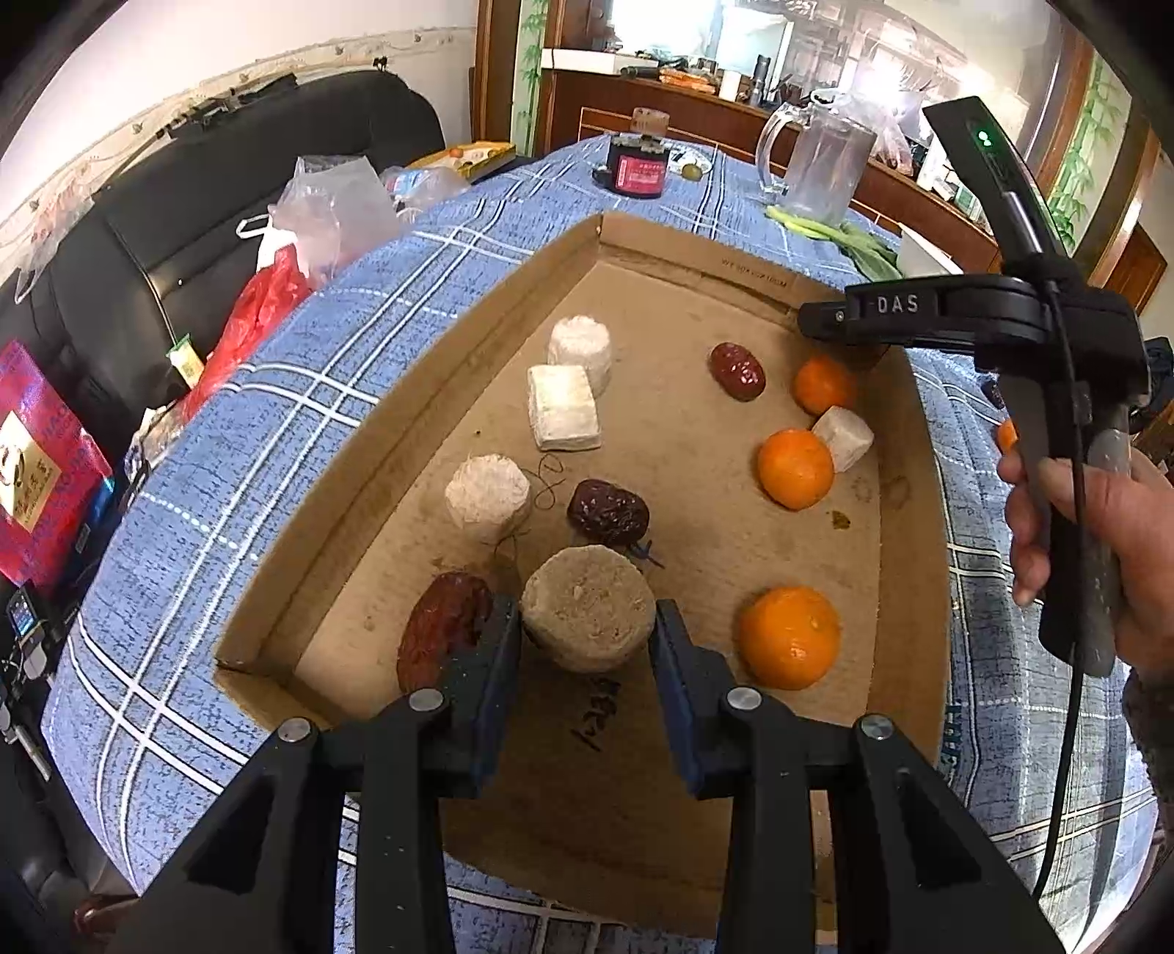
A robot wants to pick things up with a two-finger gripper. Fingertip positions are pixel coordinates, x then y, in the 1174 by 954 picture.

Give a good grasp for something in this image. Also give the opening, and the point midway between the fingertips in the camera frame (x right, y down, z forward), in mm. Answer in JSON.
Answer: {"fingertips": [[735, 437], [831, 525]], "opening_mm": 55, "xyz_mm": [82, -5, 173]}

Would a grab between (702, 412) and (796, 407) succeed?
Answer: No

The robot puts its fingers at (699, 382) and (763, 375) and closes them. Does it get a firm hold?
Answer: Yes

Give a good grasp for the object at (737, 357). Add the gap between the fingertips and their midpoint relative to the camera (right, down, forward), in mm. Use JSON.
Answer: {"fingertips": [[683, 381], [773, 374]], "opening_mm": 56, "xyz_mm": [72, -57, 207]}

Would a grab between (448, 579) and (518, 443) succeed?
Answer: No

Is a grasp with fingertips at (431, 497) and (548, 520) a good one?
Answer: Yes

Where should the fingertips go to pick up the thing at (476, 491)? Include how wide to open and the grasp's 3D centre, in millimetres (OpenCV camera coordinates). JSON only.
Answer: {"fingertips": [[474, 439], [501, 585]], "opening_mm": 59, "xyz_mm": [-34, 4, 152]}

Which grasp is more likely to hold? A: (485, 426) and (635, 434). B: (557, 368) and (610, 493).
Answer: A

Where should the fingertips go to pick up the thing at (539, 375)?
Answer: [[495, 416], [627, 436]]

